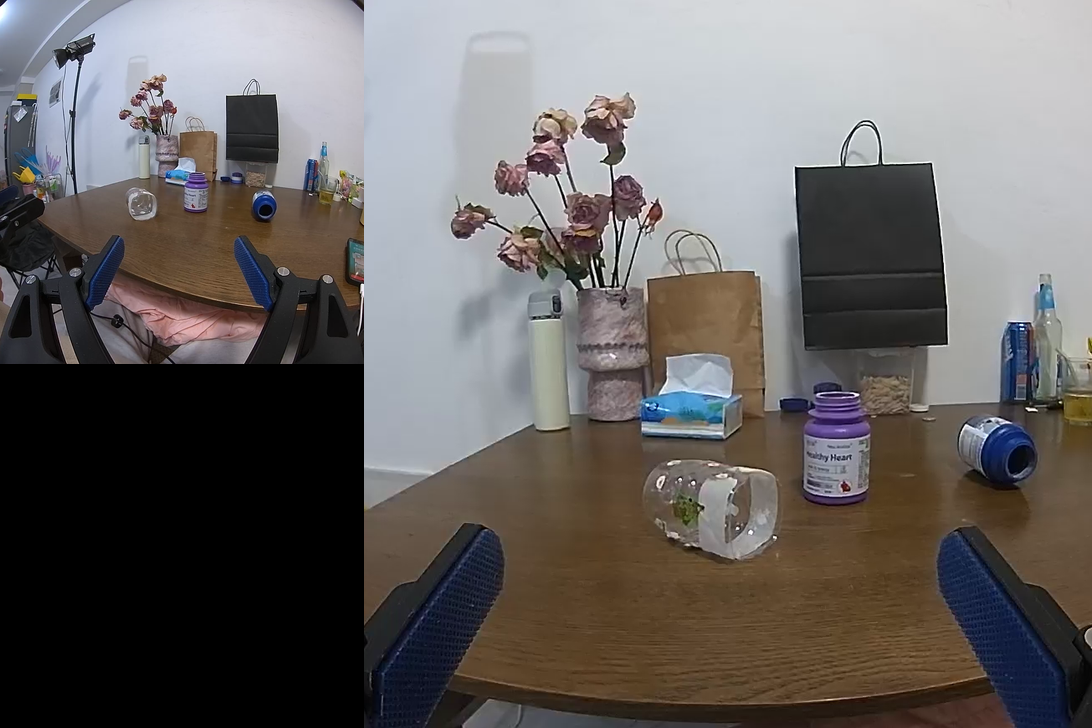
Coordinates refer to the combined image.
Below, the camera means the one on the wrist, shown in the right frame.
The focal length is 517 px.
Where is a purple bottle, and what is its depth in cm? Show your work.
Pixel: (836, 448)
Edge pixels: (836, 390), (836, 504)
Span in pixels = 504 − 390 = 114 px
Actual span ≈ 10.7 cm
Depth = focal length × actual span ÷ span in pixels = 517 × 10.7 ÷ 114 = 48.5 cm
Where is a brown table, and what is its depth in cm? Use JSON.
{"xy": [639, 624], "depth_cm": 28.0}
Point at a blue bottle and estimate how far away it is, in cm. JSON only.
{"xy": [997, 450], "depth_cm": 46.0}
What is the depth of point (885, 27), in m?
0.901
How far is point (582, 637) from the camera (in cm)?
26.4
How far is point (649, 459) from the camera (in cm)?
65.8
